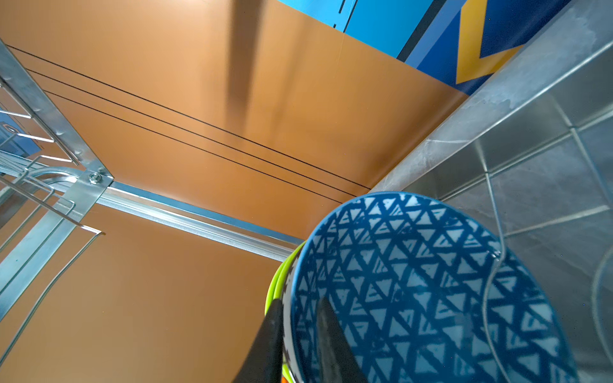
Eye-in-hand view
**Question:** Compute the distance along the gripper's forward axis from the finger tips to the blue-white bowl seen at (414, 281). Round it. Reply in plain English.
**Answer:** It's 3 centimetres.

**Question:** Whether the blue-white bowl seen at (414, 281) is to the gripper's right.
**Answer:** Yes

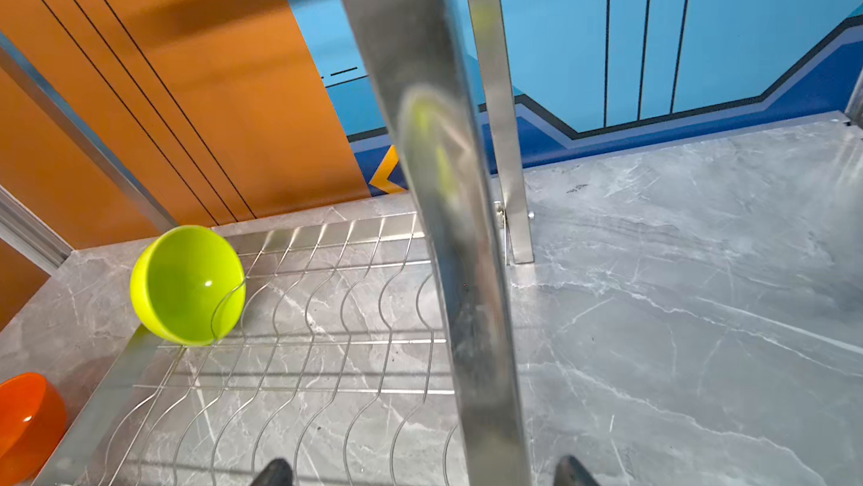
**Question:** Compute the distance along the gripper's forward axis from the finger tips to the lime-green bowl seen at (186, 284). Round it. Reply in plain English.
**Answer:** It's 29 centimetres.

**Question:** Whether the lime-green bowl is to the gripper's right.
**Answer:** No

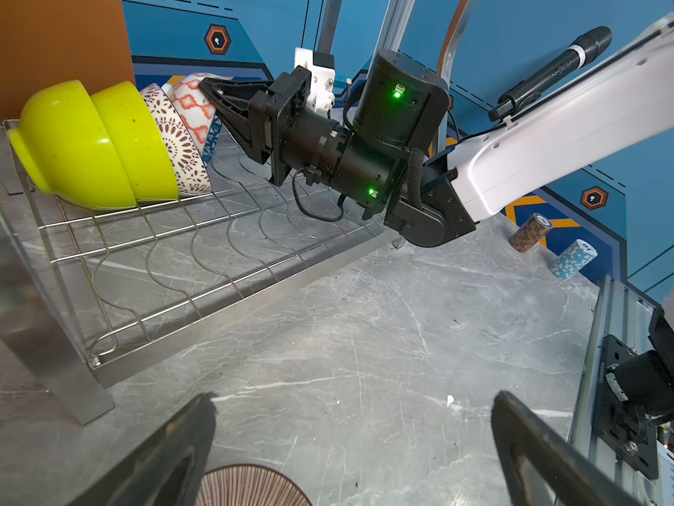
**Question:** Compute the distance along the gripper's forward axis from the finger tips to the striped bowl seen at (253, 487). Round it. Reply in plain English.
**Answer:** It's 3 centimetres.

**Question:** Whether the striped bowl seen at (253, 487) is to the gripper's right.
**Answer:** No

